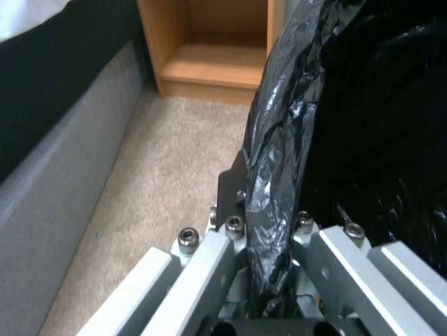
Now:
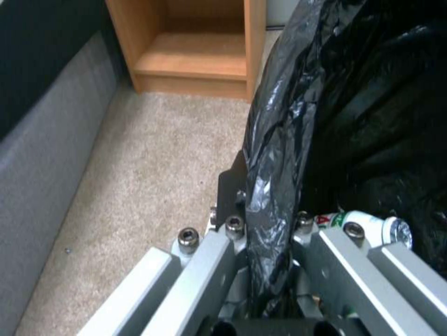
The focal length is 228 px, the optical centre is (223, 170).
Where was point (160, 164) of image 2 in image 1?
[184, 163]
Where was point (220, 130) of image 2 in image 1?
[239, 135]
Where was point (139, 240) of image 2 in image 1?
[165, 229]
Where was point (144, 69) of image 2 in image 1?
[169, 75]
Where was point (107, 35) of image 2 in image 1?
[136, 43]
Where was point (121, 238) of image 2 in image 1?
[148, 226]
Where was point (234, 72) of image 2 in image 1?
[254, 82]
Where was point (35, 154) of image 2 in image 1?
[76, 144]
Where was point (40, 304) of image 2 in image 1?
[75, 280]
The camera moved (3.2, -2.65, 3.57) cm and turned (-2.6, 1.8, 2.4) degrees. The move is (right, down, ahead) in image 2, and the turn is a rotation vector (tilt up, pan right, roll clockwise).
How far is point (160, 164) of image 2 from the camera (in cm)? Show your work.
Match in image 1: (184, 163)
Lens distortion: small
Corrected for the turn = (184, 163) rotated by (2.6, -1.8, -2.4) degrees = (176, 154)
Shift in x = 176 - 160 = 16 px
Pixels from centre = 176 - 223 = -47 px
Depth = (focal length * move right - pixels from centre * move ahead) / shift = (228 * 3.2 - (-47) * 3.57) / 16 = (729.6 - (-167.79)) / 16 = 897.39 / 16 = 56.1 cm
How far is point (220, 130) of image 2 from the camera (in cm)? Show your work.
Match in image 1: (239, 135)
Lens distortion: small, but non-square pixels can throw off triangulation
Estimated depth ≈ 61.4 cm
